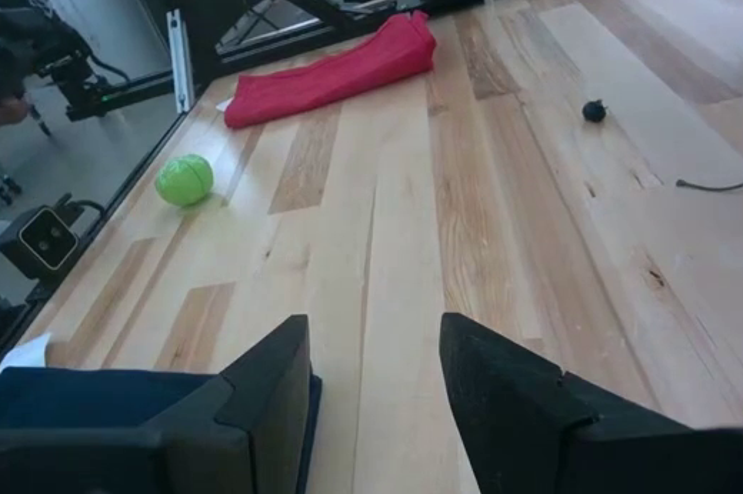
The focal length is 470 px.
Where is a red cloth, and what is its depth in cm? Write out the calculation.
Position in the image: (275, 96)
Edges: (231, 103), (432, 36)
Size in pixels = √((432 − 231)² + (103 − 36)²) = 212 px
Actual size ≈ 23.9 cm
Distance from the camera = focal length × actual size / size in pixels = 470 × 23.9 / 212 = 53.0 cm
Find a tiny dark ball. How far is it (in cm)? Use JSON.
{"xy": [595, 110], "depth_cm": 32.8}
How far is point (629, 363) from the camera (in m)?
0.195
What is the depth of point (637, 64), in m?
0.373
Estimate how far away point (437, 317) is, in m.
0.244
